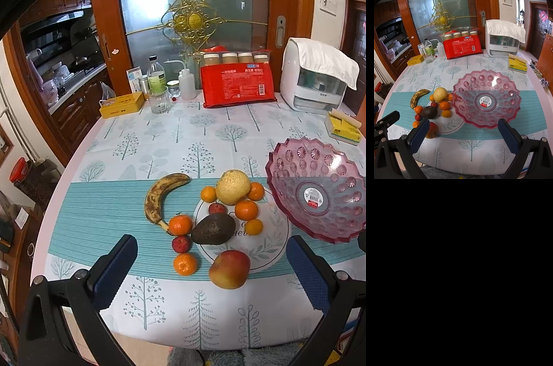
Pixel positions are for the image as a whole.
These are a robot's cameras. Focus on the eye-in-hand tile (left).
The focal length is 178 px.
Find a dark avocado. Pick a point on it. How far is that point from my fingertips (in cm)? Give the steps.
Where the fingertips would meet: at (209, 232), depth ≈ 13.1 cm
Dark avocado: at (213, 229), depth ≈ 30.3 cm
Ahead = object depth - fingertip depth = 30.3 - 13.1 = 17.2 cm
Right of the fingertips ≈ 0.6 cm
Down from the fingertips ≈ 4.0 cm
Total distance = sqrt(ahead^2 + right^2 + down^2) = sqrt(17.2^2 + 0.6^2 + 4.0^2) = 17.7 cm
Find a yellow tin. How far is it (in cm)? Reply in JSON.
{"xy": [122, 105], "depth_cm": 60.7}
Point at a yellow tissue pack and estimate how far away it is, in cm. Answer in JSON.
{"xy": [343, 127], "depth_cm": 47.4}
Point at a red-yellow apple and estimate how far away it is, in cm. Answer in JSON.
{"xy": [229, 268], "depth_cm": 24.9}
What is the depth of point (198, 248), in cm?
32.7
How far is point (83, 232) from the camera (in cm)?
34.2
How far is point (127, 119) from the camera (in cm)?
60.9
